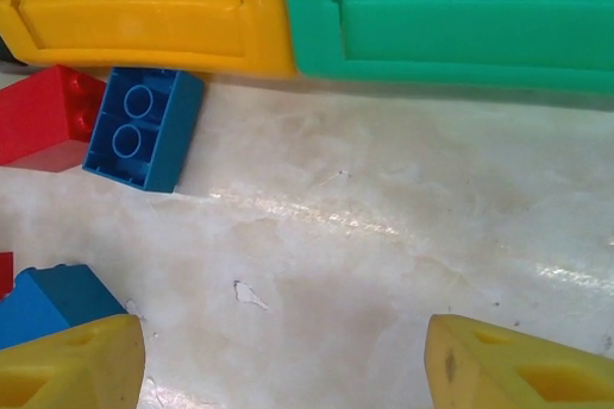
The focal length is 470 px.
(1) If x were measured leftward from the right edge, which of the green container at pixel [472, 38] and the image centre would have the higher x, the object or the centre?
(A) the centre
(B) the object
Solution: (A) the centre
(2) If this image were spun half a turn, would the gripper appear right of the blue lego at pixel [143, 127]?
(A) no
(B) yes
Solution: (A) no
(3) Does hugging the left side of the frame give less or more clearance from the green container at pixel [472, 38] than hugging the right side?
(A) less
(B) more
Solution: (B) more
